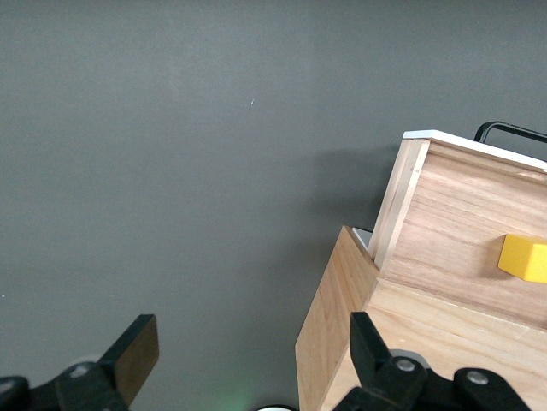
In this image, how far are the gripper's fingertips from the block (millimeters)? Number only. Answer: 418
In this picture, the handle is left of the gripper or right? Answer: right
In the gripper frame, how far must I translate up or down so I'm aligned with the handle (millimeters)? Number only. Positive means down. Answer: -141
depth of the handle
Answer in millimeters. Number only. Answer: 395
